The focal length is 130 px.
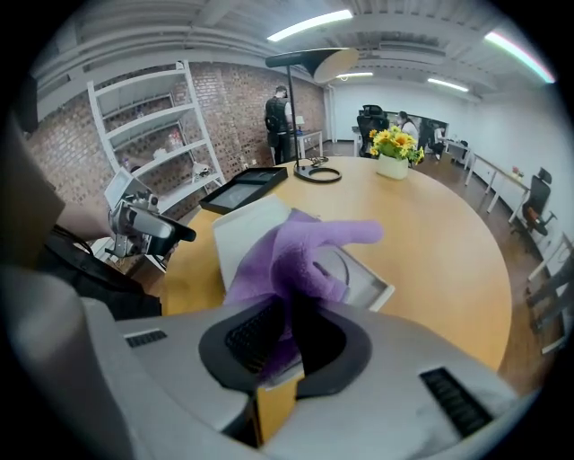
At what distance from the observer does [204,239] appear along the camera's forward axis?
13.07 inches

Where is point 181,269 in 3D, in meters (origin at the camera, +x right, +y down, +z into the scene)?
(-0.246, 0.099, 0.262)

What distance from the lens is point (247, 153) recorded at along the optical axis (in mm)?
2530

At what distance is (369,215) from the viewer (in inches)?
11.71

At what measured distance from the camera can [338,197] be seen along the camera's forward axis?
14.86 inches

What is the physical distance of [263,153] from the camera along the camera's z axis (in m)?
2.848

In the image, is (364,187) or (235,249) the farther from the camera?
(364,187)

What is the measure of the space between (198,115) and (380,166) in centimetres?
181.4

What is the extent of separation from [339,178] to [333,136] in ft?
19.543

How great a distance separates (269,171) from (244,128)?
2519mm

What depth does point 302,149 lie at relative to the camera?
8.108ft

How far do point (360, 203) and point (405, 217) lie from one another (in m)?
0.121

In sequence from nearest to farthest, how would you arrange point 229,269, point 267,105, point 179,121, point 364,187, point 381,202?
point 229,269 → point 381,202 → point 364,187 → point 179,121 → point 267,105

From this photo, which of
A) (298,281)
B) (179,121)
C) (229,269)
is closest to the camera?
(298,281)

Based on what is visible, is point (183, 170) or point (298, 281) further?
point (183, 170)

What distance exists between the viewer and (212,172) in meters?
1.547

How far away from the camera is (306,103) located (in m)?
3.536

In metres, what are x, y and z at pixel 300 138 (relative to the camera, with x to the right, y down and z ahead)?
(0.273, -1.699, 2.335)

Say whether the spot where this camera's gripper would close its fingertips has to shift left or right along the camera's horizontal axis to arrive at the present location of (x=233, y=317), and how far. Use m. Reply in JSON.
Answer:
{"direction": "left", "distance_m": 0.022}

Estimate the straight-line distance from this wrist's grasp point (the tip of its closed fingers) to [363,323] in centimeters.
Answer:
6.9

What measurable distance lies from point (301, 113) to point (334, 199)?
15.333ft

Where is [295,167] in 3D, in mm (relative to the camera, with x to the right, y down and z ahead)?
(39, -267, 579)

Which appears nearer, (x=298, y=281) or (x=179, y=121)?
(x=298, y=281)

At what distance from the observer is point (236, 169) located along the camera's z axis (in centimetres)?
243.4

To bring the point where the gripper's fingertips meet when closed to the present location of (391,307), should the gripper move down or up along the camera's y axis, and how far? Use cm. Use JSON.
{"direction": "down", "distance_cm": 6.1}

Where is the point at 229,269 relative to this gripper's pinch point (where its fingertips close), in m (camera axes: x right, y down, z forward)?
(-0.064, -0.001, 0.050)

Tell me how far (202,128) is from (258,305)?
1.868 meters
